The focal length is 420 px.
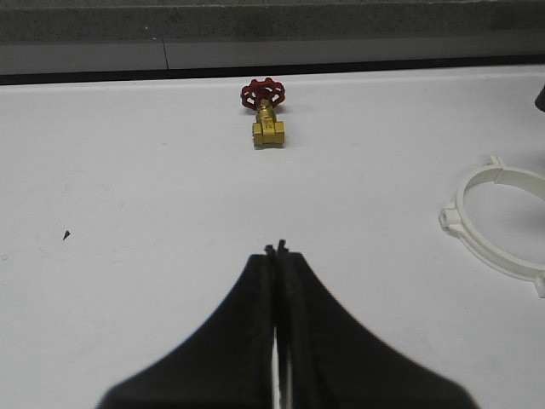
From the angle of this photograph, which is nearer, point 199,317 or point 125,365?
point 125,365

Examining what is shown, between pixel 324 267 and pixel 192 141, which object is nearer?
pixel 324 267

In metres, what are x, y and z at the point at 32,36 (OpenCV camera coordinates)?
(-0.269, -0.167, 0.472)

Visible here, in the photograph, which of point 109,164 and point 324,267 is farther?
point 109,164

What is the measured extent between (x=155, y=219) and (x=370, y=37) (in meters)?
0.338

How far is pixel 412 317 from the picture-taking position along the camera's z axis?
344 millimetres

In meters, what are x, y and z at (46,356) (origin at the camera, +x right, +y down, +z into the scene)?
(-0.170, 0.128, 0.316)

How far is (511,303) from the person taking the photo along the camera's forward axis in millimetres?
354

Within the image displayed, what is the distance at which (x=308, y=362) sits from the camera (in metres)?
0.069

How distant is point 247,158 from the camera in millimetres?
454

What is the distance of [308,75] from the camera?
1.810ft

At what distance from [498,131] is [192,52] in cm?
38.0

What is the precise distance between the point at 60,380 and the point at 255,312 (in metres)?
0.291

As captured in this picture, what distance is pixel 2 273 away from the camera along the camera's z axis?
35.8 cm

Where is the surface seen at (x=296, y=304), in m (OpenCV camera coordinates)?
(0.005, 0.025, 0.088)

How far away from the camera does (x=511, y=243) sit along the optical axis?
39.3cm

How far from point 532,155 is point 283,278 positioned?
18.38 inches

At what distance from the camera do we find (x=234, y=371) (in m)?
0.063

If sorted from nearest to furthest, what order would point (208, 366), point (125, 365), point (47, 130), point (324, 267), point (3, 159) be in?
point (208, 366) → point (125, 365) → point (324, 267) → point (3, 159) → point (47, 130)

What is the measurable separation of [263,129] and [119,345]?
250 millimetres

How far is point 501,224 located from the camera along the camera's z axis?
40.7 cm

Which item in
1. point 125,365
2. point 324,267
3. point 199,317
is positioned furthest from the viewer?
point 324,267

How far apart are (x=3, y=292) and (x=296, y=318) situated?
0.354m
